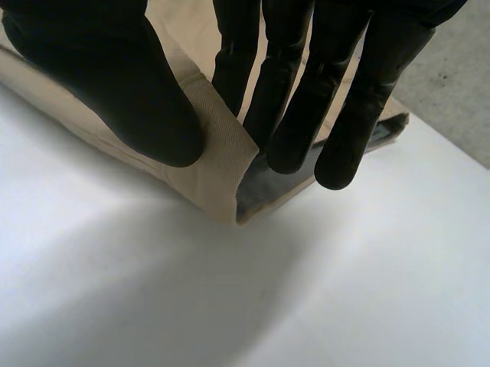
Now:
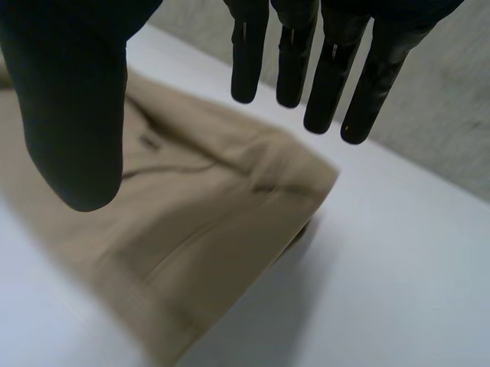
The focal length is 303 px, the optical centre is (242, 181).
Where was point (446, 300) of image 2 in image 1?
out of view
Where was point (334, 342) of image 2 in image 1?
[366, 320]
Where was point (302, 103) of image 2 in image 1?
hidden
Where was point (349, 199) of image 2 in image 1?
[407, 187]
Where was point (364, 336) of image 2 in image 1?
[399, 323]
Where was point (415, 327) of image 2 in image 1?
[456, 331]
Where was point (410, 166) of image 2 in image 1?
[482, 170]
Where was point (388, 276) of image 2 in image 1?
[435, 273]
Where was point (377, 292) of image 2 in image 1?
[420, 285]
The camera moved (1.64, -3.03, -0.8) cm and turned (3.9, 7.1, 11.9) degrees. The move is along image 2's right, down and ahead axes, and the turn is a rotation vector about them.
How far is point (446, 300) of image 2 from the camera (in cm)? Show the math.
Same point in image 1: out of view, so can't triangulate
Depth by eye: about 35.2 cm
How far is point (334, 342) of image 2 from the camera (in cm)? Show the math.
Same point in image 1: (366, 320)
Lens distortion: small
Corrected for the turn = (366, 320) rotated by (-3.9, -7.1, -11.9) degrees = (354, 314)
Parallax in y = 314 - 342 = -28 px
Pixels from centre = 314 - 181 = 133 px
Depth = (focal length * move down - pixels from centre * move ahead) / parallax = (303 * (-3.03) - 133 * (-0.8)) / (-28) = (-918.09 - (-106.4)) / (-28) = -811.69 / (-28) = 29.0 cm
